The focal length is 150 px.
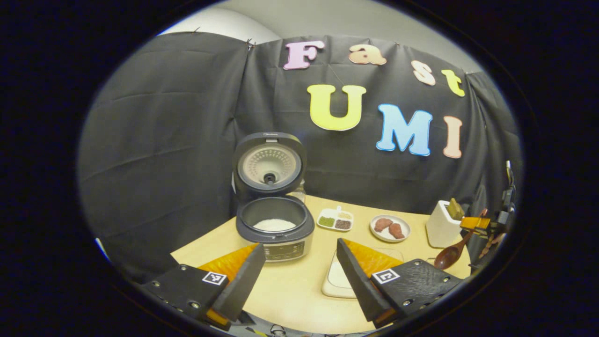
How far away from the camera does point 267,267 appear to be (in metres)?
0.40

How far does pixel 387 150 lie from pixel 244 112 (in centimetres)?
100.0

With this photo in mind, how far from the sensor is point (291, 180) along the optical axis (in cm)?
56.3

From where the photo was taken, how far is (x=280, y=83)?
0.86 metres

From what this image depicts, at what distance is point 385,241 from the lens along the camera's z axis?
20.47 inches

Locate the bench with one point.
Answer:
(289, 290)

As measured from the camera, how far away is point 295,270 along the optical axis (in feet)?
1.30

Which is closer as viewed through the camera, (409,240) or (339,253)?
(339,253)

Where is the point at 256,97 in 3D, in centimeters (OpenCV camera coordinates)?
(-31.5, -62.8, 91.4)

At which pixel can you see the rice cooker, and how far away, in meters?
[276, 224], 0.550 meters

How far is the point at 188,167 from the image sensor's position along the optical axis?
748 millimetres

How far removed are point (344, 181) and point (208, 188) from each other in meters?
0.90

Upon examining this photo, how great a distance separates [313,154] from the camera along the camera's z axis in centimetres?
92.0

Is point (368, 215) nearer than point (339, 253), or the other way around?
point (339, 253)

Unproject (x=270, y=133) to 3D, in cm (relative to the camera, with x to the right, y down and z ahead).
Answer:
(-9.0, -13.8, 42.4)

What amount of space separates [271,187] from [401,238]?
0.62 m

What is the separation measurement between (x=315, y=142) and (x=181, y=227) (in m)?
1.10

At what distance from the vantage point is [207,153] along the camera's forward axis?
0.85m

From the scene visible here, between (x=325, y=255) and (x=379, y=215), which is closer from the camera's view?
(x=325, y=255)
